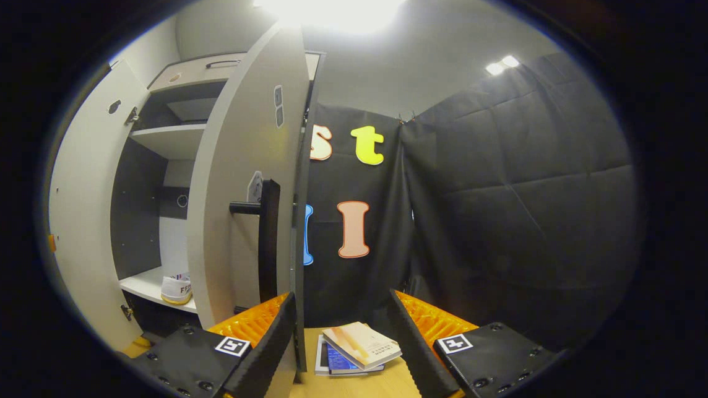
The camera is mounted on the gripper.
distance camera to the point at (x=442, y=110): 857 millimeters.
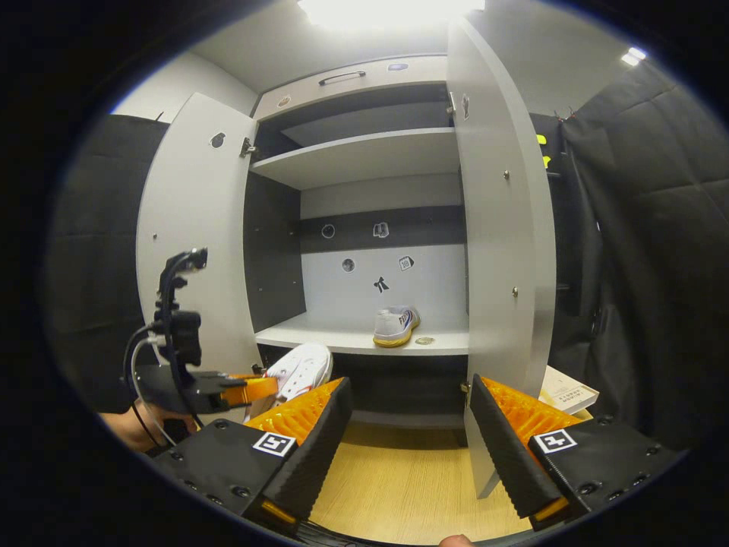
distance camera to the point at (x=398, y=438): 464 millimeters.
